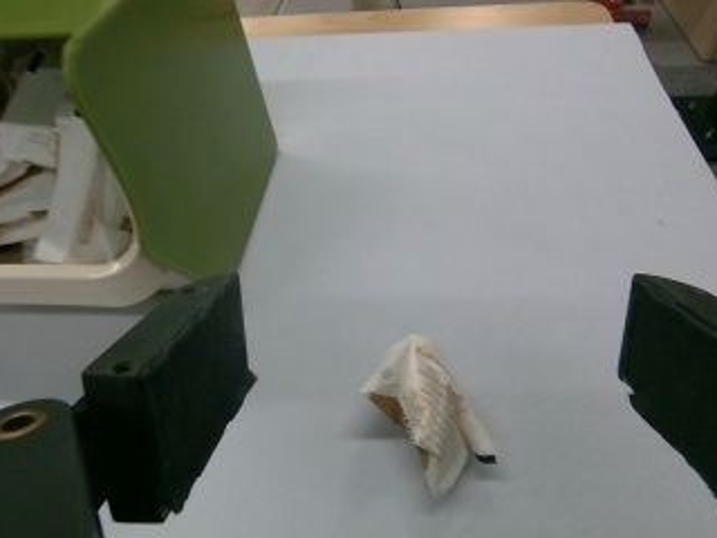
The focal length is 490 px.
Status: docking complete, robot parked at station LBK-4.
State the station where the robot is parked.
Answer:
The robot is parked at station LBK-4.
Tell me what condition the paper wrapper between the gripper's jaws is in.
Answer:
Crumpled and twisted
am i right that the crumpled packet located at (429, 411) is further from camera than the spot at (106, 424)
(yes/no)
Answer:
yes
Estimate depth: the spot at (207, 119).
Answer:
The z-distance from the camera to the spot at (207, 119) is 22.0 cm.
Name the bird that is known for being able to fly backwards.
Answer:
The hummingbird is known for being able to fly backwards.
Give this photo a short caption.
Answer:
Gripper over a crumpled wrapper
Give me the range from the camera to the green box located at (171, 124).
Answer:
The z-distance from the camera to the green box located at (171, 124) is 19.3 cm.
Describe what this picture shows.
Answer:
A crumpled white and brown wrapper lies on a pale tabletop between two dark gripper jaws, beside a green and cream container holding more wrappers.
The crumpled packet located at (429, 411) to the packets located at (16, 169), how far?
Answer:
The crumpled packet located at (429, 411) and the packets located at (16, 169) are 20.2 cm apart.
